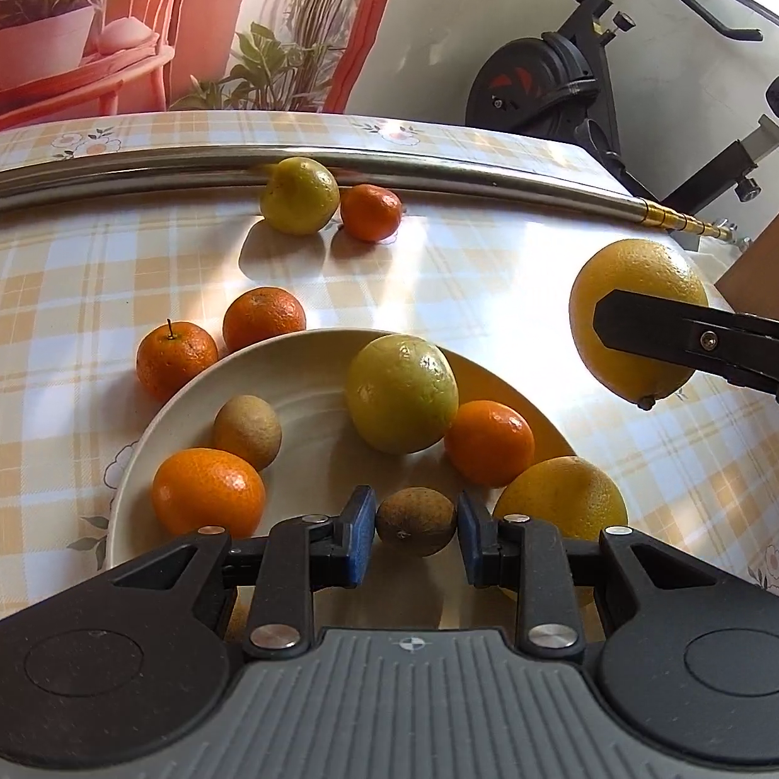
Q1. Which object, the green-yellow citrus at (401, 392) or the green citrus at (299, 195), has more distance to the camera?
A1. The green citrus.

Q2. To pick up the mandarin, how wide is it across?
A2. Approximately 0.038m.

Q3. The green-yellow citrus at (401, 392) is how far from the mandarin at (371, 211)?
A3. Approximately 0.141m.

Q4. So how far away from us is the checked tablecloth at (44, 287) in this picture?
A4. Approximately 0.187m.

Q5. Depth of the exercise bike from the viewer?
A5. Approximately 0.916m.

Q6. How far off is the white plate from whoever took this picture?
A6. Approximately 0.196m.

